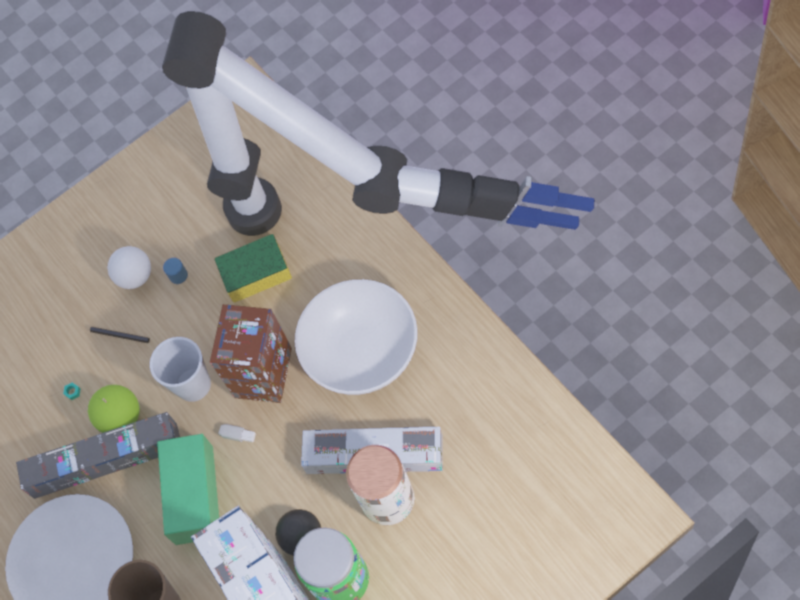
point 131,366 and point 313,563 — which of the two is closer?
point 313,563

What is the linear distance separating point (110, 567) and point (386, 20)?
1.753m

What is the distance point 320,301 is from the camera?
1747 millimetres

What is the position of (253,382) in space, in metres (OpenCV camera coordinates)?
(-0.181, 0.102, 1.677)

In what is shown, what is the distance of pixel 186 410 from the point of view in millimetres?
1750

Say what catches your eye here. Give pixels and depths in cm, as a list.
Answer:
- plug [236, 433]: 171.4 cm
- ball [294, 528]: 160.8 cm

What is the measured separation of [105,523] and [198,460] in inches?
5.83

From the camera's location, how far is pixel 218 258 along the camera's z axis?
179.2cm

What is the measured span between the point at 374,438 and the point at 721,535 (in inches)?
43.17

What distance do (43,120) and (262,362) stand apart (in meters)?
1.677

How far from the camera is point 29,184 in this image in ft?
9.951

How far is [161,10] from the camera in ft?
10.453

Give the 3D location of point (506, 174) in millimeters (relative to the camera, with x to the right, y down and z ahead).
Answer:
(227, -268, 2889)

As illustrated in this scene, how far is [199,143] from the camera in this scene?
1915mm

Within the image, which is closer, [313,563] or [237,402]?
[313,563]

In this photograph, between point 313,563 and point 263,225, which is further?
point 263,225

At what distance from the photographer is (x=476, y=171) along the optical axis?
2.902 m

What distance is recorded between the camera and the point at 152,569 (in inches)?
62.23
